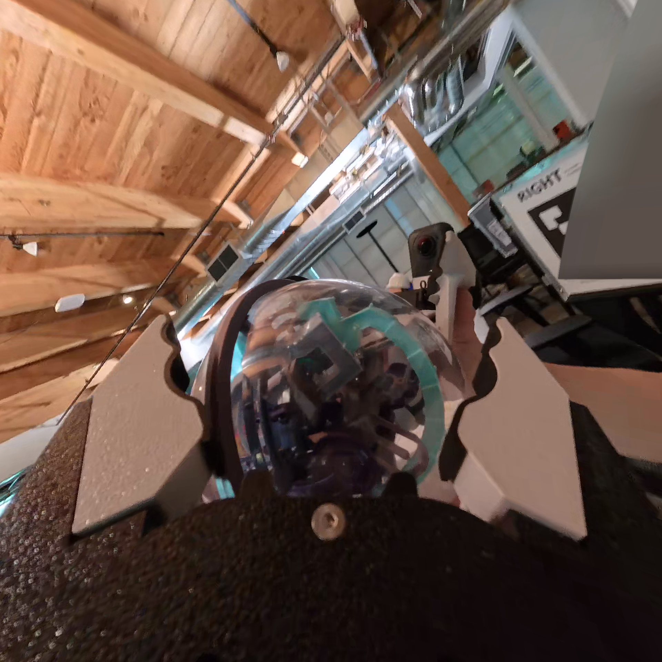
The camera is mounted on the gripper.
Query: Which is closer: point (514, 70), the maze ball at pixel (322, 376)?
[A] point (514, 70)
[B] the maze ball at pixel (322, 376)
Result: B
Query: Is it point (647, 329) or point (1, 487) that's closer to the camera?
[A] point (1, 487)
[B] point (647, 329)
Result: B
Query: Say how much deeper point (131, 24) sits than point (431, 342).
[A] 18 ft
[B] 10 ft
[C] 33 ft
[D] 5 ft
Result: D
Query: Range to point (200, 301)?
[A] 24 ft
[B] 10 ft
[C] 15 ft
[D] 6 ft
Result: C
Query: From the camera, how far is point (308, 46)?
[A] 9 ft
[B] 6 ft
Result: A
